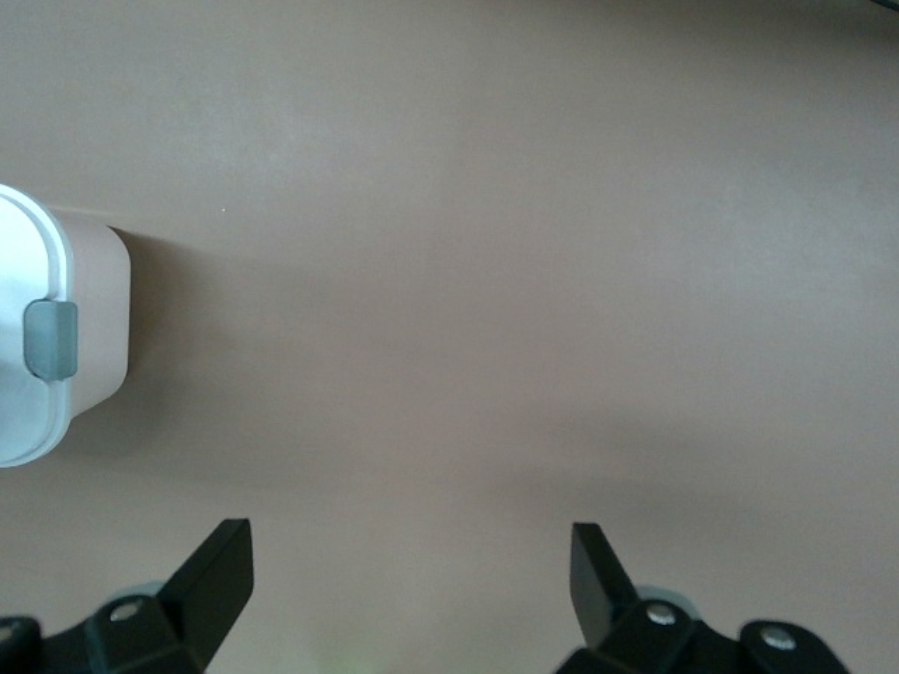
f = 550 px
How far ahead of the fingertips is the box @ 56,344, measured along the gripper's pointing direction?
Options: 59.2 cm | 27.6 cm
27.6 cm
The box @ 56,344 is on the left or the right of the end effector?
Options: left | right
left
